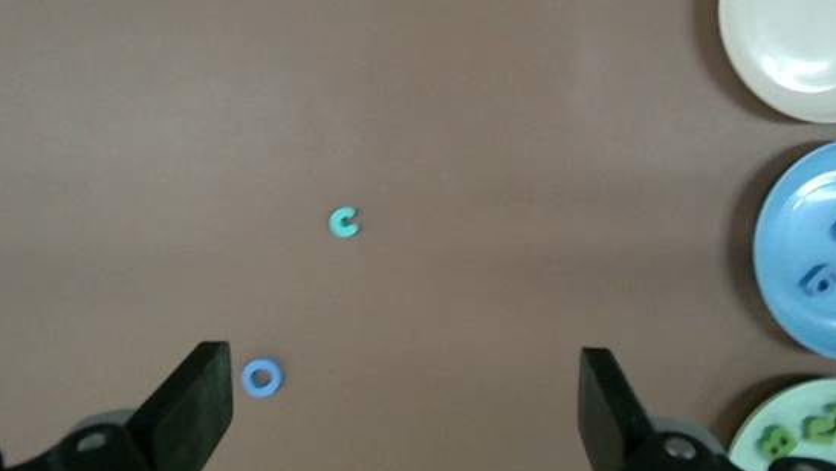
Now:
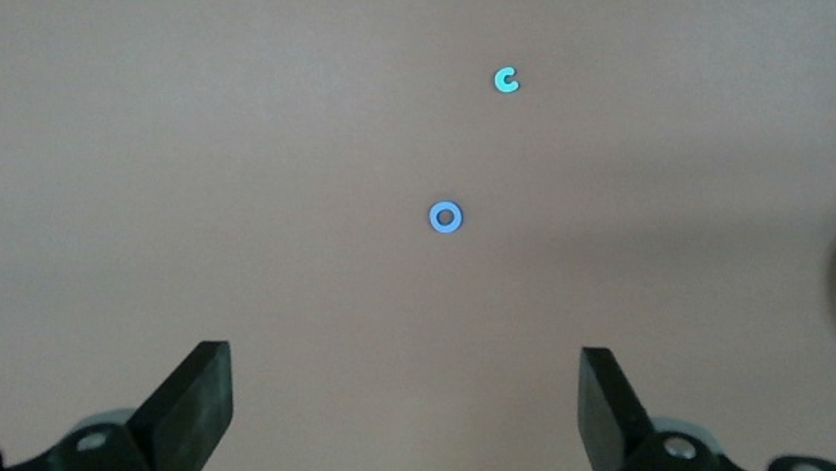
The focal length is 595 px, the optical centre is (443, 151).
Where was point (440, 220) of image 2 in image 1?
[256, 382]
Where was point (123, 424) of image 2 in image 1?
on the gripper
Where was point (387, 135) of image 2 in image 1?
[199, 275]
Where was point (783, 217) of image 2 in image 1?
[650, 397]
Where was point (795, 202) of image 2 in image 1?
[664, 380]
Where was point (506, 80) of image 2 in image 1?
[344, 222]
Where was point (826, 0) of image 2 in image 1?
[705, 158]
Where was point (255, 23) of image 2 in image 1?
[51, 132]
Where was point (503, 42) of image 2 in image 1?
[344, 177]
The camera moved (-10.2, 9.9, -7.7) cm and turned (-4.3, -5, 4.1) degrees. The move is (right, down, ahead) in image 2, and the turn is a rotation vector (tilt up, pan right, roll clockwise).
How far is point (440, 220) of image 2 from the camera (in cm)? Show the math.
In image 1: (256, 382)
Lens distortion: small
Without the rotation = (256, 382) rotated by (4.3, 5, -4.1) degrees = (330, 338)
Parallax in y = 338 - 220 = 118 px
Pixels from centre = 338 - 151 = 187 px
Depth = (focal length × move down - pixels from centre × move ahead) / parallax = (595 × 9.9 - 187 × (-7.7)) / 118 = (5890.5 - (-1439.9)) / 118 = 7330.4 / 118 = 62.1 cm
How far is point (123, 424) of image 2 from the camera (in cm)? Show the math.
In image 1: it moves with the camera, so can't triangulate
Depth ≈ 11.3 cm
